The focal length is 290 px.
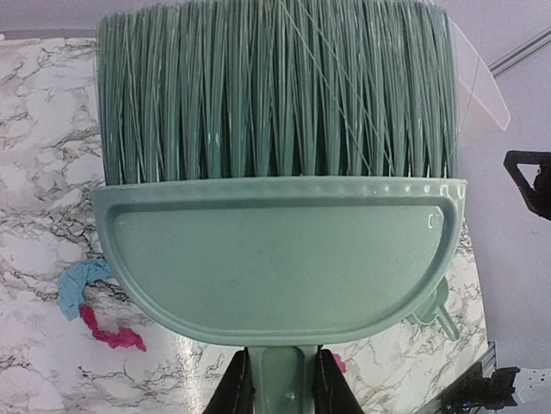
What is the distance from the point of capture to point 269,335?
8.7cm

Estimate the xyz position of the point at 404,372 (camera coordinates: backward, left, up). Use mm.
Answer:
(-435, -220, -284)

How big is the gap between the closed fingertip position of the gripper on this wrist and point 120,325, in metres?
0.265

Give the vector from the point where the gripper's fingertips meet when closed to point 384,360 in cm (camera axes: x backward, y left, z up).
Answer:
(-33.0, -17.2, -19.2)

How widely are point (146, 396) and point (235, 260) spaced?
294 millimetres

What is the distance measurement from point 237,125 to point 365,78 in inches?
1.58

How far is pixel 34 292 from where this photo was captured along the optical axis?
0.768ft

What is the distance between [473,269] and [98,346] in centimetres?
80.5

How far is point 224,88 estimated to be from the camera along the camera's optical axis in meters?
0.080

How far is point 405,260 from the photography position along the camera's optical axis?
0.084m

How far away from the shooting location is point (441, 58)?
74 millimetres

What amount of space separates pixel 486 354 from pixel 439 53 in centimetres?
84.1

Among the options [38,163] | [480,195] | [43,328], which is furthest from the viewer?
[480,195]

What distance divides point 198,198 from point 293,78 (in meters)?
0.044

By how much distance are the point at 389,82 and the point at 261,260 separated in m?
0.065

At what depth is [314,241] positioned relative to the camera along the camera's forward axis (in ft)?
0.273

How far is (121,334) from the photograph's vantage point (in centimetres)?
26.8

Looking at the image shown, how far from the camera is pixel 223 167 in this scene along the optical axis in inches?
3.27

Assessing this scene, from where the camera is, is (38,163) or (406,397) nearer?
(38,163)

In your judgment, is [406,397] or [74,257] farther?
[406,397]

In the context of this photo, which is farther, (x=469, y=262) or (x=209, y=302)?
(x=469, y=262)

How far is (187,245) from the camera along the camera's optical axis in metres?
0.084

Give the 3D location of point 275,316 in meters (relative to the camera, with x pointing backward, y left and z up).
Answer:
(-0.086, 0.002, -0.032)

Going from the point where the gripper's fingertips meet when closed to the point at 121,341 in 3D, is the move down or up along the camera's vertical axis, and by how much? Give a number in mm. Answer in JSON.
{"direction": "down", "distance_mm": 89}

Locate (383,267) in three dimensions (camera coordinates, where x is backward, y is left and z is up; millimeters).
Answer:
(-84, -31, -17)

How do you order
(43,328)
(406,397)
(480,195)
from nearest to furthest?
(43,328) → (406,397) → (480,195)

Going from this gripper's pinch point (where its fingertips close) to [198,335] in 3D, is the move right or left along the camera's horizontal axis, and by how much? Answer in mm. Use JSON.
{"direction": "left", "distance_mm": 28}
